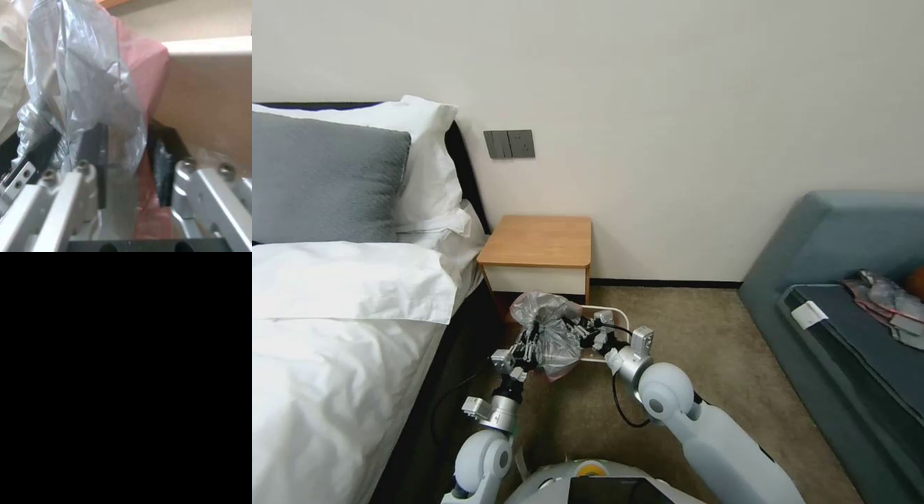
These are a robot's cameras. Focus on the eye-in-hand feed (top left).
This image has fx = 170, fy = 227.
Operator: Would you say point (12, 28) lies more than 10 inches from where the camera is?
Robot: yep
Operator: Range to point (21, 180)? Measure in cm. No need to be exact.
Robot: around 14 centimeters
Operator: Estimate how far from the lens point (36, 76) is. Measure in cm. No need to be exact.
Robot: around 14 centimeters
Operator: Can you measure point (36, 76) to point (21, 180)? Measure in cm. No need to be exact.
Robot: around 7 centimeters
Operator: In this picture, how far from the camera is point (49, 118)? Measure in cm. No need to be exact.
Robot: around 15 centimeters
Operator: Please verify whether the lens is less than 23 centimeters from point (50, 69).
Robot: yep
